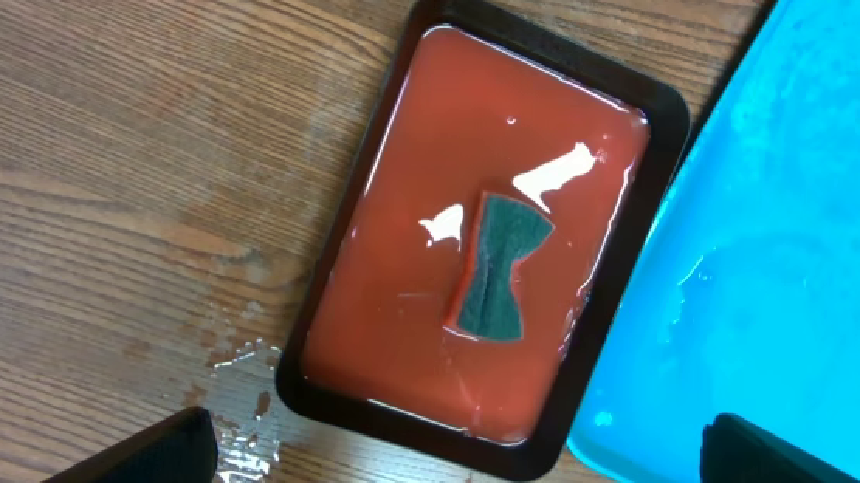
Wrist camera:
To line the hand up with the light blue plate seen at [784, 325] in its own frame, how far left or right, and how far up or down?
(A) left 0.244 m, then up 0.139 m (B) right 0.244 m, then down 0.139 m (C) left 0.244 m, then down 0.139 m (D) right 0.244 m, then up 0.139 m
B

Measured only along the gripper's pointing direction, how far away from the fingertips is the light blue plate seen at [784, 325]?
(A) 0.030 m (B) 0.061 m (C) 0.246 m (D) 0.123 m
C

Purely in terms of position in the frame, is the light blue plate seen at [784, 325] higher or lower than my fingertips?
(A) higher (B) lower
A

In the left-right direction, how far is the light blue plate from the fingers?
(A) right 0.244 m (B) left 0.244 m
A

